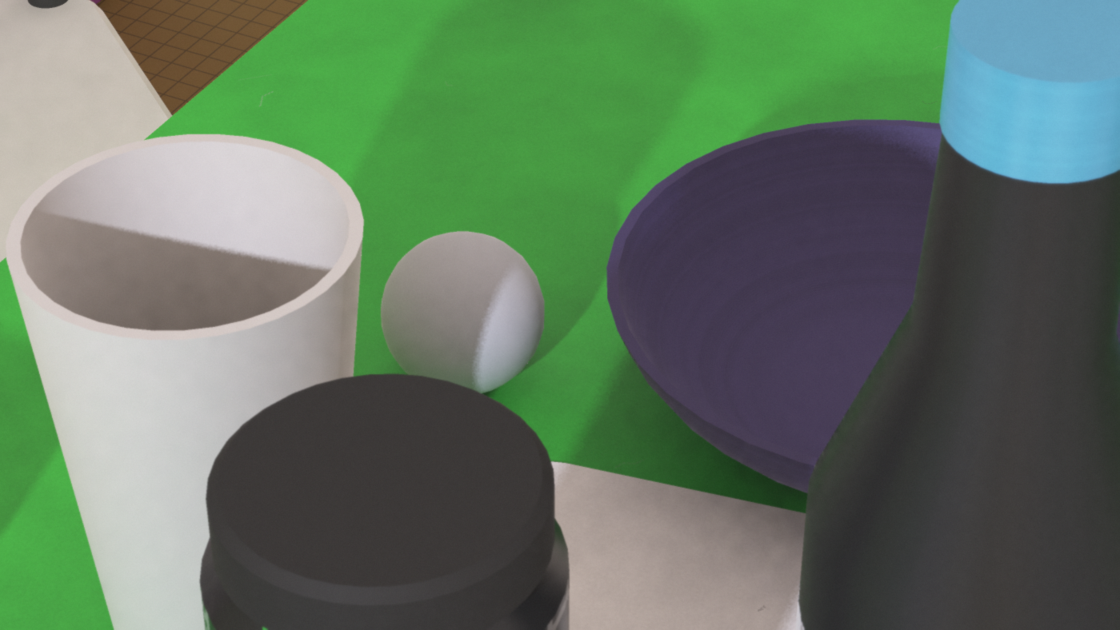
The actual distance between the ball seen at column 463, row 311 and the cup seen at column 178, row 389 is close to 5.4 inches.
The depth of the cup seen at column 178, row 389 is 20.0 inches.
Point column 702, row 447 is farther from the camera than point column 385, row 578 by 10.1 inches.
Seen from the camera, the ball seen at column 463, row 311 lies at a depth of 25.0 inches.
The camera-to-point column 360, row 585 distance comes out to 15.3 inches.
